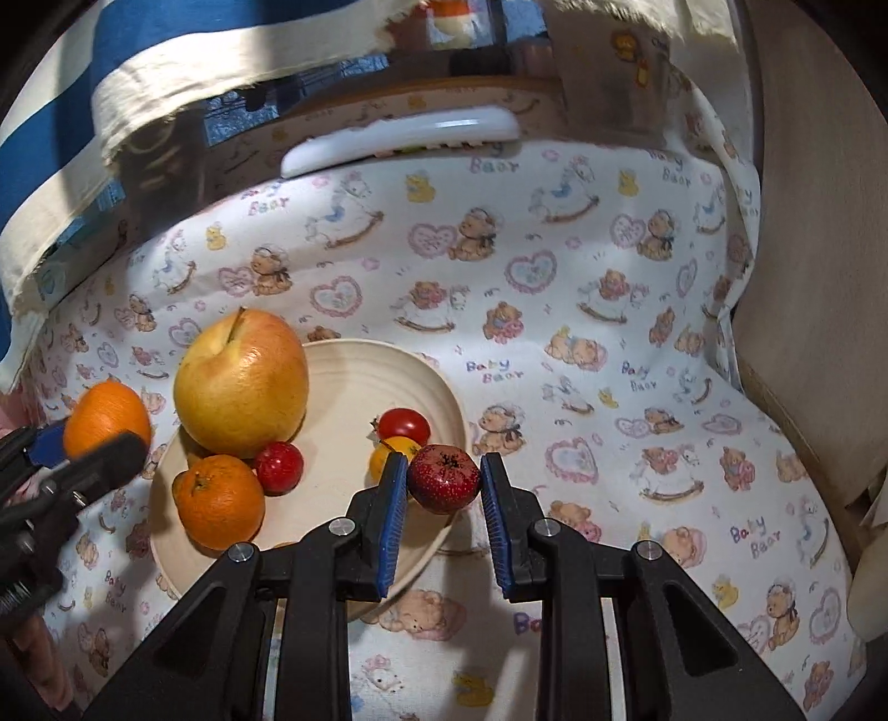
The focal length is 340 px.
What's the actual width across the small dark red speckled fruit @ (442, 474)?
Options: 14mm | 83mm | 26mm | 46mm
26mm
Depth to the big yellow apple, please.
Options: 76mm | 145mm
145mm
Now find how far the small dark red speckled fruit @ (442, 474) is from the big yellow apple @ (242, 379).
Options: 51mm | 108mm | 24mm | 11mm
108mm
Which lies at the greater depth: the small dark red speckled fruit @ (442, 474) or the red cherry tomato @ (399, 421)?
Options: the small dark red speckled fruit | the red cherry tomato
the red cherry tomato
